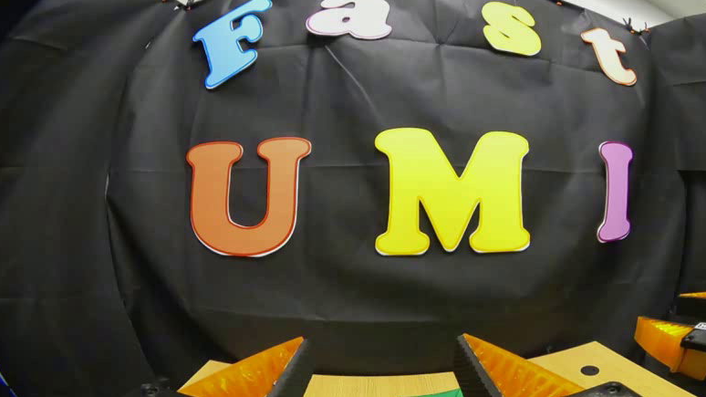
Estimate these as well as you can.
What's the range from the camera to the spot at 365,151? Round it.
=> ~60 cm
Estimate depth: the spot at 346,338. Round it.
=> ~56 cm
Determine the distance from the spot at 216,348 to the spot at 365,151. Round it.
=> ~65 cm
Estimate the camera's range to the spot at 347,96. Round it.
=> ~61 cm
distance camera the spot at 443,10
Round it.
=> ~60 cm
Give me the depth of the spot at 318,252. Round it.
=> ~58 cm
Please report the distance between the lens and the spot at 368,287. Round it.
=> ~57 cm
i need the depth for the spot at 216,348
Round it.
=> ~59 cm
